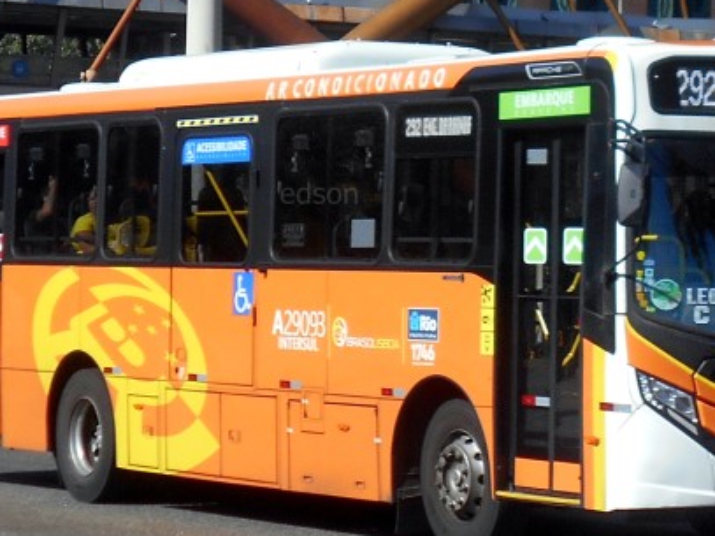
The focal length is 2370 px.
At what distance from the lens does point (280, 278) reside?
1572cm

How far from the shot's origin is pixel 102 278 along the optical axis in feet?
57.9

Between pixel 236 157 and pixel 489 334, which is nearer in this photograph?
pixel 489 334

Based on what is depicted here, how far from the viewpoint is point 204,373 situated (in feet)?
54.2

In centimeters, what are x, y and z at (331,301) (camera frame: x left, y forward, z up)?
(17, 1521, -21)

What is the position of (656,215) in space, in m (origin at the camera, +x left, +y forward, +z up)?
(-1.63, 12.87, 0.29)

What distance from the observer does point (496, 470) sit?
1369 centimetres

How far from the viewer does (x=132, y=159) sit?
17.4m

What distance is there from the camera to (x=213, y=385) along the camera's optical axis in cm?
1641

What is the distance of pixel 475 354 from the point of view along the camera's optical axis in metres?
13.9

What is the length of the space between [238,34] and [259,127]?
54.0 meters

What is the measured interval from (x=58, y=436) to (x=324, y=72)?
418 cm

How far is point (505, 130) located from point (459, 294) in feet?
3.29

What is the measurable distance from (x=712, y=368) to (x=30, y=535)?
4.62 m

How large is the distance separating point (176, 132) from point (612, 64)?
4.74m

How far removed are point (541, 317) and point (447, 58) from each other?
227 cm

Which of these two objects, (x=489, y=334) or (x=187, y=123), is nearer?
(x=489, y=334)

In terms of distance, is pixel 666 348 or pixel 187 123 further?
pixel 187 123

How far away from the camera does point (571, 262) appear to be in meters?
13.3

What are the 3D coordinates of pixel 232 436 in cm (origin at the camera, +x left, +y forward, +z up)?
(85, 1619, -115)

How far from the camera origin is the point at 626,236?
12.8m
